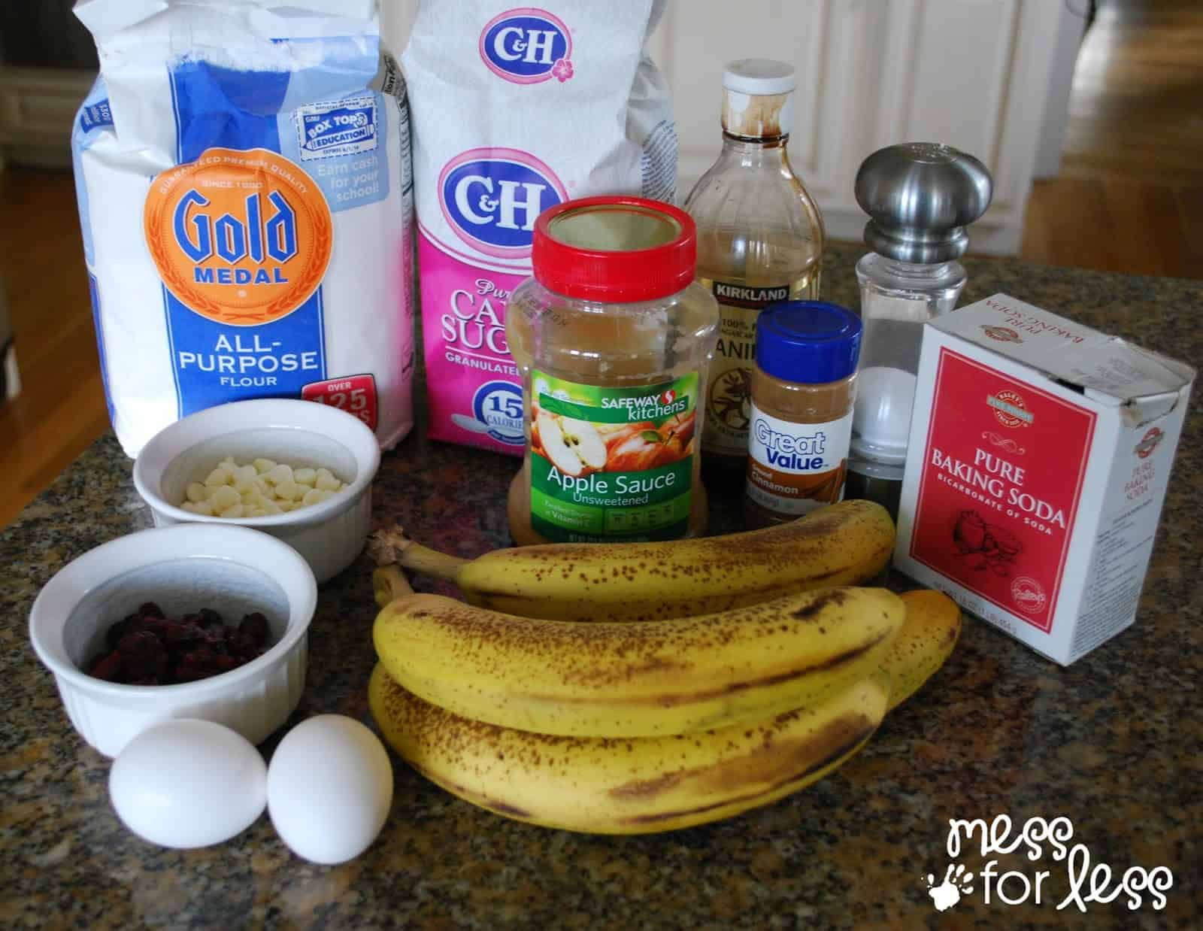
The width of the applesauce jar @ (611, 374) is 3 inches.
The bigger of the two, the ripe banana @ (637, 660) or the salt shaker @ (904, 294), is the ripe banana.
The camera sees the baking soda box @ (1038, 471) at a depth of 28 inches.
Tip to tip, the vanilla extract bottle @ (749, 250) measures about 7 inches.
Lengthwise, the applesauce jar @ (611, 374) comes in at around 5 inches.
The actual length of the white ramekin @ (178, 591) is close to 4 inches.
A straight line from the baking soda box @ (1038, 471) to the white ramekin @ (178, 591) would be 13 inches long.
